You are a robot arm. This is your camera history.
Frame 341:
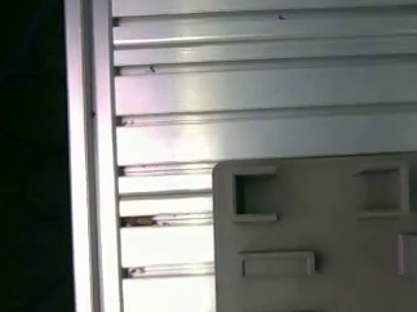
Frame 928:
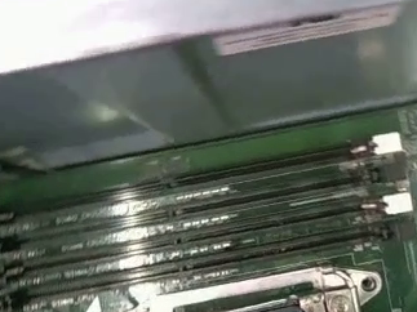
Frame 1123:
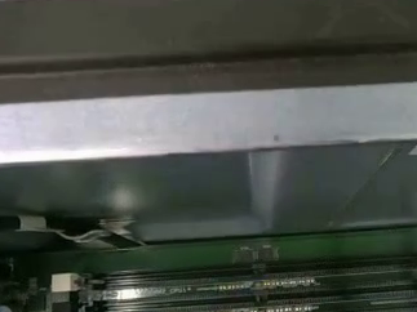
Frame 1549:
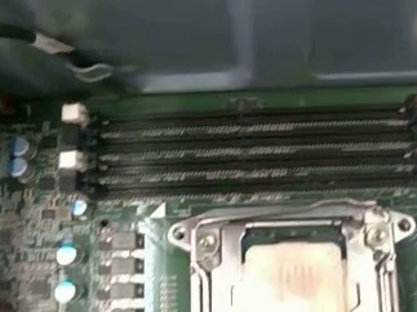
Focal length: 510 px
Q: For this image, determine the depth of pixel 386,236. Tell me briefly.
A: 20.2 cm.
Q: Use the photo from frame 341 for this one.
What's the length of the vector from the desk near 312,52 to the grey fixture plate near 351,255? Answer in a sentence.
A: They're about 16.4 cm apart.
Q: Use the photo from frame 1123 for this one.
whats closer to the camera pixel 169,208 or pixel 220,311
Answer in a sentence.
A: Pixel 169,208 is closer.
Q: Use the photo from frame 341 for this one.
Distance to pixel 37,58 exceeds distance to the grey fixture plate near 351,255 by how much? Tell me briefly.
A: 92.6 cm farther.
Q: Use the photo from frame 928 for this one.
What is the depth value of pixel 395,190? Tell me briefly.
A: Looks like 17.2 cm.
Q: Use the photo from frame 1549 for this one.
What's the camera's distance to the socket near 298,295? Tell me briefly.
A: Around 19.8 cm.
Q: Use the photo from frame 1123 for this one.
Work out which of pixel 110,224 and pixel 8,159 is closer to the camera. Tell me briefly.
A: Pixel 8,159, it seems.
